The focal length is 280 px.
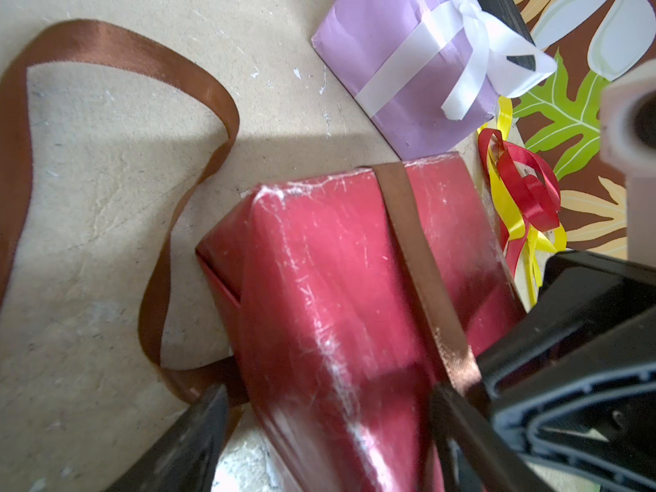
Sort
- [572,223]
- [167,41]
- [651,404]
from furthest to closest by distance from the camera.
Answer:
[572,223] > [167,41] > [651,404]

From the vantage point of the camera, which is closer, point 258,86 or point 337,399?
point 337,399

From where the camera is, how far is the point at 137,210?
0.12 meters

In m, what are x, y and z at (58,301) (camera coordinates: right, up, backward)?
(-0.099, -0.019, -0.103)

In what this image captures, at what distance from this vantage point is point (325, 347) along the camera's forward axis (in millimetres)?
75

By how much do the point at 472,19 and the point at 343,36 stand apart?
0.303ft

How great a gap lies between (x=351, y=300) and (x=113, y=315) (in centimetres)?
9.7

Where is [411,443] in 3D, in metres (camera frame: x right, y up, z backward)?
(0.025, -0.056, -0.083)

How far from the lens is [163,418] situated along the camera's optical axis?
0.11 m

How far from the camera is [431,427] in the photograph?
93mm

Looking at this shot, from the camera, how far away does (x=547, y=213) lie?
0.38 metres

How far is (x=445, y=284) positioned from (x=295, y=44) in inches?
7.96

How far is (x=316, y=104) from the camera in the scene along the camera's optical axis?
20.8 cm

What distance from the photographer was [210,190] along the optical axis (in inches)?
5.73

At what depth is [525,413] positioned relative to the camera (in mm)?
83

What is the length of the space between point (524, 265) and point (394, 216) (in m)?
0.34

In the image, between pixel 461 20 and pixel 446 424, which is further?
pixel 461 20

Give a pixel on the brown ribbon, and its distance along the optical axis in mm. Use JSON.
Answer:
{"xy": [417, 263], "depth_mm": 101}
